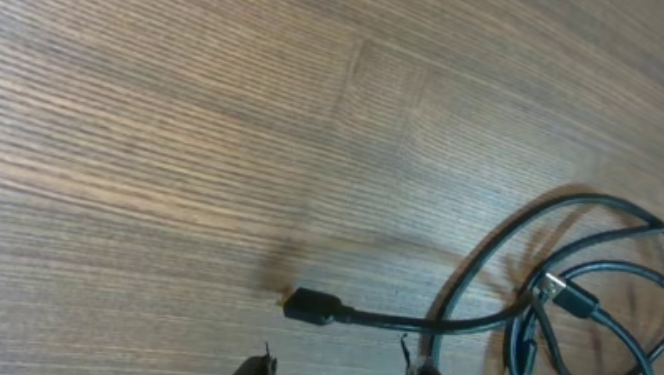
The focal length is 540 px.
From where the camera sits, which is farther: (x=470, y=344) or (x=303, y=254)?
(x=470, y=344)

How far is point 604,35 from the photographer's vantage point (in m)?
0.296

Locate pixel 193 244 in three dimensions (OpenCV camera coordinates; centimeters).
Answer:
(-5.6, 2.3, 22.0)

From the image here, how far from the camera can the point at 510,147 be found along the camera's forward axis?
11.06 inches

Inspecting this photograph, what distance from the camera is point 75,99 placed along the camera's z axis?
0.194 meters

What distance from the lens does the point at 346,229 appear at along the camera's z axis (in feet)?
0.816

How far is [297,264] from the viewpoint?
0.241m

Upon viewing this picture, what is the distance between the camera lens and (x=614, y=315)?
343 mm

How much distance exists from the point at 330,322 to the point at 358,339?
2.1cm

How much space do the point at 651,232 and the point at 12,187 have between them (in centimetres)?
34.7

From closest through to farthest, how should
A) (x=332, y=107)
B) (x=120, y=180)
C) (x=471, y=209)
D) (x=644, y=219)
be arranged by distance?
(x=120, y=180) → (x=332, y=107) → (x=471, y=209) → (x=644, y=219)

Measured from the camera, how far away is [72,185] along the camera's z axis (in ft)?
0.650

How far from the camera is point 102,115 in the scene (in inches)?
7.81

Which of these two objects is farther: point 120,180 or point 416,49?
point 416,49

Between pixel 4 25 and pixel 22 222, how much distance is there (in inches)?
2.64

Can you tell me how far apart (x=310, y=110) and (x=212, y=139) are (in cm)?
4.3

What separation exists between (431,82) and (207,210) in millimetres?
119

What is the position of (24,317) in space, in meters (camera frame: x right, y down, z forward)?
(-0.113, 0.048, 0.199)

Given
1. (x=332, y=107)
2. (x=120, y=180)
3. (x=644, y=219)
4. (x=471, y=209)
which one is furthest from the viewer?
(x=644, y=219)

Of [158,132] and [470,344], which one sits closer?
[158,132]

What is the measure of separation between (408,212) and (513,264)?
79 mm

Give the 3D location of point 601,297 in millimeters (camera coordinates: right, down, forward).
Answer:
(170, 69, 334)

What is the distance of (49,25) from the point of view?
18.7cm
